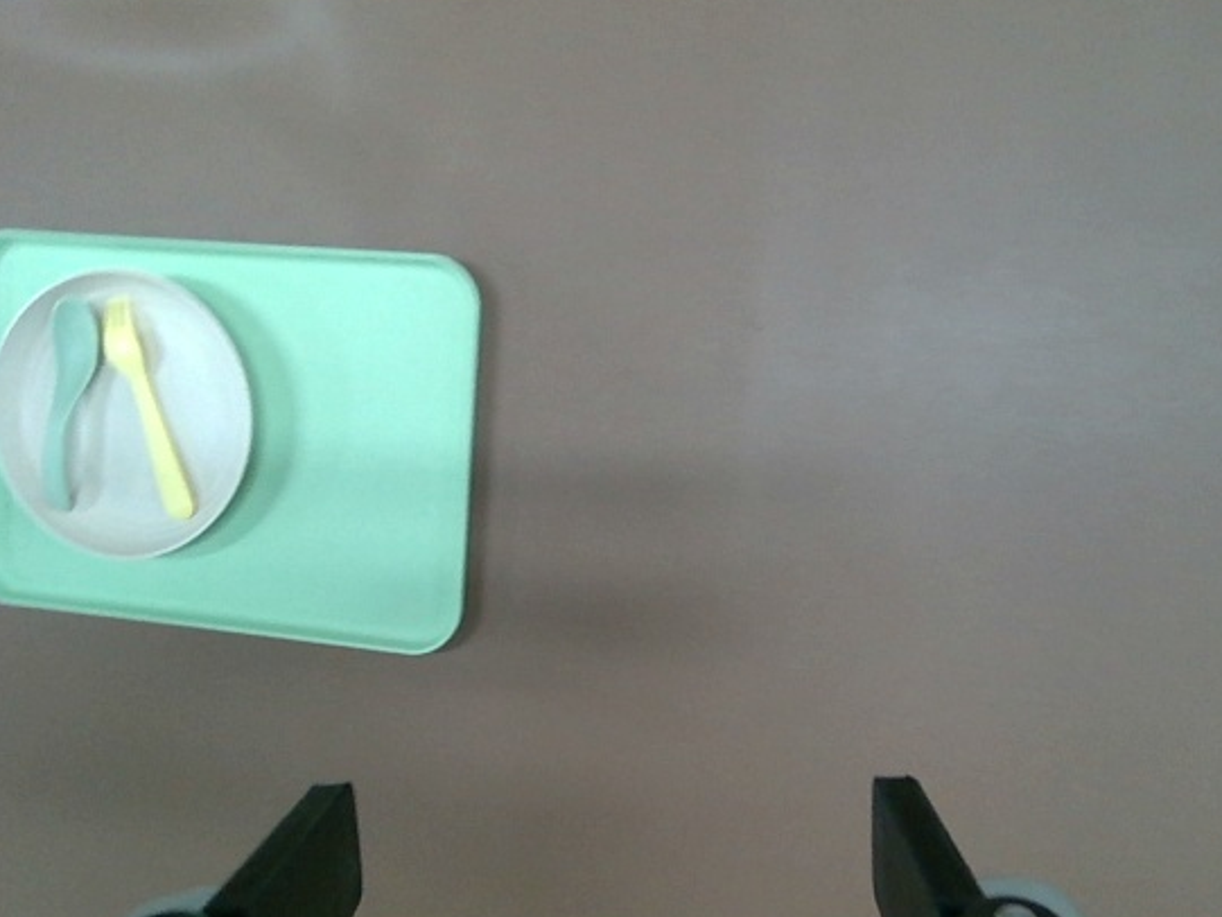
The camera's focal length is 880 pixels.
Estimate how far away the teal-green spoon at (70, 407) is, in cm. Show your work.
Real span ≈ 14.5 cm
Opposite edges: (63, 509), (78, 300)
Span in the image = sqrt((78 - 63)^2 + (509 - 300)^2) = 210 px
Depth = focal length * real span / span in the image = 880 * 14.5 / 210 = 60.8 cm
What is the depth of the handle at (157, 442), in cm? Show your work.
Real span ≈ 10.3 cm
Opposite edges: (134, 379), (185, 519)
Span in the image = sqrt((185 - 134)^2 + (519 - 379)^2) = 149 px
Depth = focal length * real span / span in the image = 880 * 10.3 / 149 = 60.8 cm
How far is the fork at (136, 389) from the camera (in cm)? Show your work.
Real span ≈ 15.4 cm
Opposite edges: (108, 303), (179, 517)
Span in the image = sqrt((179 - 108)^2 + (517 - 303)^2) = 225 px
Depth = focal length * real span / span in the image = 880 * 15.4 / 225 = 60.2 cm
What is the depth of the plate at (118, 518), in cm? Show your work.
Real span ≈ 19.5 cm
Opposite edges: (119, 272), (119, 556)
Span in the image = 556 - 272 = 284 px
Depth = focal length * real span / span in the image = 880 * 19.5 / 284 = 60.4 cm
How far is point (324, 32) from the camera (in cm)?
57.4
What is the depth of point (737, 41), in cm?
53.6
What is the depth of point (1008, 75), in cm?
51.4
